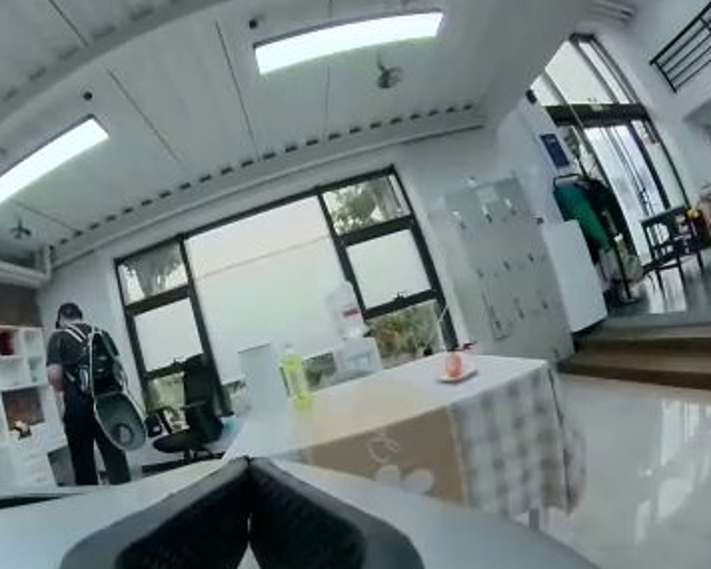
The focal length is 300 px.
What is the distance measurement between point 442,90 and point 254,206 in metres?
2.355

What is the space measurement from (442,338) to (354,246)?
138.1 centimetres

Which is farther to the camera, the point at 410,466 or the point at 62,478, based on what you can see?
the point at 62,478

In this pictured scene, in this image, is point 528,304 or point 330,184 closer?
point 528,304

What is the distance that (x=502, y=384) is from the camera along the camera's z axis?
2.170ft

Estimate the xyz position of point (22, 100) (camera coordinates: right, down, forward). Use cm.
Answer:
(-173.9, -115.8, 89.5)

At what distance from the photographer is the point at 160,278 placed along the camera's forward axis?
2973mm

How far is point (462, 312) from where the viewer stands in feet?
10.167

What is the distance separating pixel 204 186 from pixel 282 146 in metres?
0.919

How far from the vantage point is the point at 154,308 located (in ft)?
9.539

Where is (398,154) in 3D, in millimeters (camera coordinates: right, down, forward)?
(517, -1430, 3371)

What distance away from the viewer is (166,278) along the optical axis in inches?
117.55

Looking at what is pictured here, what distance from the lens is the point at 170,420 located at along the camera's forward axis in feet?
8.053

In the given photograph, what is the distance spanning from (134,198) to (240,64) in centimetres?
181.5

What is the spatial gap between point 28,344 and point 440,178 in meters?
4.830

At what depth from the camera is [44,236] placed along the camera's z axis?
216.8 centimetres

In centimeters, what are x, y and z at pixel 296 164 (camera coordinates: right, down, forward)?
(-56.3, -126.1, 303.7)

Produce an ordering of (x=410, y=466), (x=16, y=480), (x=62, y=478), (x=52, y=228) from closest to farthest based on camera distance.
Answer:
(x=410, y=466) < (x=16, y=480) < (x=62, y=478) < (x=52, y=228)

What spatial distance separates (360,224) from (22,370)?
3.970 m

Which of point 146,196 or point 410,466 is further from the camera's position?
point 146,196

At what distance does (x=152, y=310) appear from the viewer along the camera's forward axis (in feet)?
9.528

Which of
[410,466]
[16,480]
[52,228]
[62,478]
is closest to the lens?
[410,466]

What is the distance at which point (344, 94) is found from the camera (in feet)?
8.374
